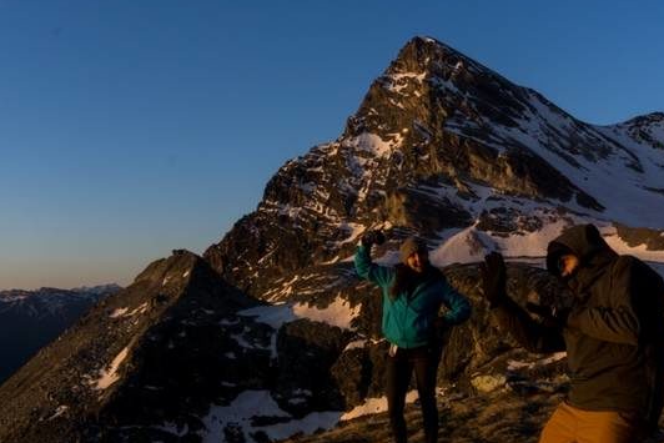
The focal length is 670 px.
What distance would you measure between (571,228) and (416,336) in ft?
14.9

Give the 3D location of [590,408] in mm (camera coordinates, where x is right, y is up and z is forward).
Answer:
(2326, -1683, 5792)

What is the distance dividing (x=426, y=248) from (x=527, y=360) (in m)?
45.9

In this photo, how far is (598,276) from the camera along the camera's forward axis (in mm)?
5895

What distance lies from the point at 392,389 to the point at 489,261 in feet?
15.1

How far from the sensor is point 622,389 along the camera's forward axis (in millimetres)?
5588

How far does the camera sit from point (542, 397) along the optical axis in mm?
16966

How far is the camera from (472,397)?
19.0 m

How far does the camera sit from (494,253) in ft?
20.6

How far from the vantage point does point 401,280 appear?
402 inches

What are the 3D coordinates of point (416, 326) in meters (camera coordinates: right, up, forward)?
(1.30, -1.61, 10.00)

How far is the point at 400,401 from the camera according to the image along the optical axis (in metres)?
10.3

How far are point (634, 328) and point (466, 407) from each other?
1236 cm

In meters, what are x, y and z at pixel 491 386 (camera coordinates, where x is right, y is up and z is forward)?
(4.90, -5.07, 19.96)

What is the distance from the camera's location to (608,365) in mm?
5691

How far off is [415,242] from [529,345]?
3992 mm

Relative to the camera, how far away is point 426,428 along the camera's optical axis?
1060 centimetres
